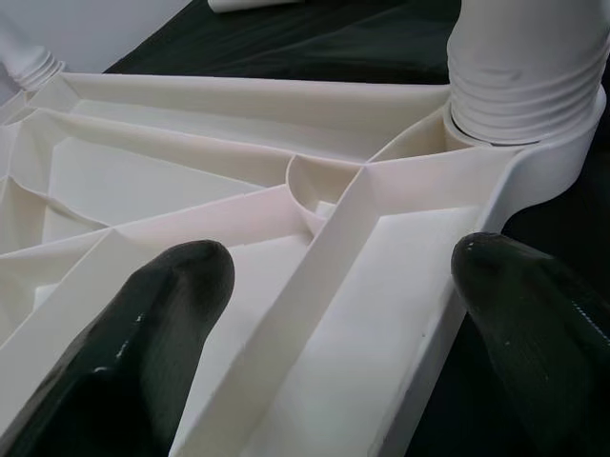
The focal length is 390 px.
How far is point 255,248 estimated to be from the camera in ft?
0.625

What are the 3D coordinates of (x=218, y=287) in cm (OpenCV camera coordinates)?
(-2.3, 1.4, 9.5)

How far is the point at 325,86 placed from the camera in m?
0.212

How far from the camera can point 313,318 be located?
152mm

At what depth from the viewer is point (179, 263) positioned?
79 mm

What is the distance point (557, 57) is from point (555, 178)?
0.153 feet

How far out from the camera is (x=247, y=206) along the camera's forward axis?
0.189 metres

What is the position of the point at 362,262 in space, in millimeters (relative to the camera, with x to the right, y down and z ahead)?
(21, 14, 162)

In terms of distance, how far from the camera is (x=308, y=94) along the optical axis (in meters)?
0.220

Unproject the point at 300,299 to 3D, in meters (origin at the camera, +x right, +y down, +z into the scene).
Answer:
(-0.004, 0.027, 0.149)

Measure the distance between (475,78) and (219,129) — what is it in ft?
0.619

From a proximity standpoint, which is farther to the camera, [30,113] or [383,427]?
[30,113]

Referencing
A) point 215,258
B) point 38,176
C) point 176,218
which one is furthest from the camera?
point 38,176

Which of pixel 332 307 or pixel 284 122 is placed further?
pixel 284 122

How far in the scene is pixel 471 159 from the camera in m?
0.151

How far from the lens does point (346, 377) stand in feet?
0.442

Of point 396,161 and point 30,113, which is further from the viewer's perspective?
point 30,113

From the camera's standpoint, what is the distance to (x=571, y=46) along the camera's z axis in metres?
0.120

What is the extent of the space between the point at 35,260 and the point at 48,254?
0.49 inches

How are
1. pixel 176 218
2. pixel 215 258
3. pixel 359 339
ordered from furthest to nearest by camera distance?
pixel 176 218
pixel 359 339
pixel 215 258

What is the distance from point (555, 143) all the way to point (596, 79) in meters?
0.023

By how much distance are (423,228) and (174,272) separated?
0.368 ft

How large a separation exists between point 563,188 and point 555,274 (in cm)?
10.3
